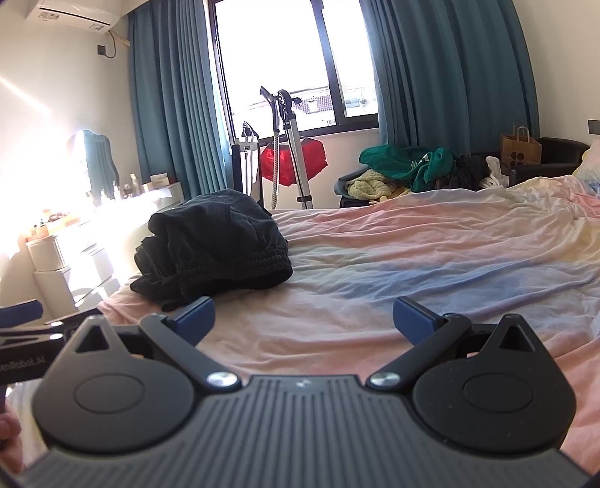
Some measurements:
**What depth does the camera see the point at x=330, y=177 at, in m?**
~1.987 metres

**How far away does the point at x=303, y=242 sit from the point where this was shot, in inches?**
~25.2 inches

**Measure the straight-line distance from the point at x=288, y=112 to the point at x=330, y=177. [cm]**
~79.2 centimetres

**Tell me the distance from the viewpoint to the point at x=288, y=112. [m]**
~1.263 metres

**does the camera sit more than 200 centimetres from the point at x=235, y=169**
No

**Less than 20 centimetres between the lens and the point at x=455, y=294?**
No

